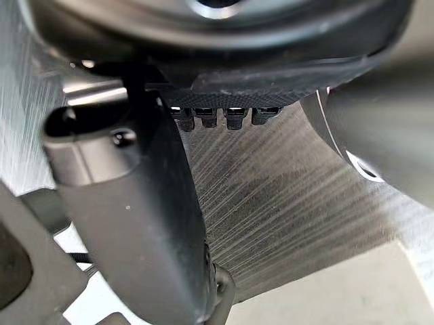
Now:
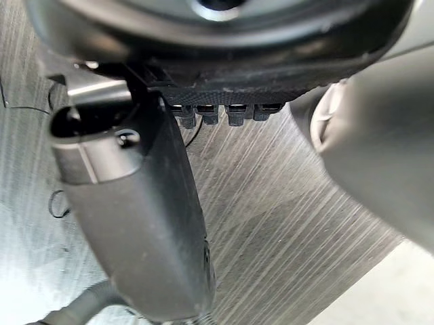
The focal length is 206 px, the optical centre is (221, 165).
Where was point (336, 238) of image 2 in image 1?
[328, 219]
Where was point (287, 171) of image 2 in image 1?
[299, 143]
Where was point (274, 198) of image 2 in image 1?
[280, 167]
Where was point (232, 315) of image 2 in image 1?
[215, 259]
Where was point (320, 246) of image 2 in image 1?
[310, 222]
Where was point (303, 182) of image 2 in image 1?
[313, 157]
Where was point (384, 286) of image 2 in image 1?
[359, 273]
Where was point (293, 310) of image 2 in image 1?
[269, 271]
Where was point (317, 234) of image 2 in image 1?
[310, 211]
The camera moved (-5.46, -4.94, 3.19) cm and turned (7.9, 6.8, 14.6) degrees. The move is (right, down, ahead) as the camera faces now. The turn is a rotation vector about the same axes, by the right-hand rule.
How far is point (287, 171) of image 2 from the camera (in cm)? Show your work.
Match in image 1: (299, 143)
Lens distortion: small
Without the rotation = (299, 143) rotated by (-7.9, -6.8, -14.6) degrees = (268, 156)
Parallax in x = 268 - 287 = -19 px
Pixels from centre = 268 - 221 = 47 px
Depth = (focal length · move right - pixels from centre · move ahead) / parallax = (206 · (-5.46) - 47 · 3.19) / (-19) = (-1124.76 - 149.93) / (-19) = -1274.69 / (-19) = 67.1 cm
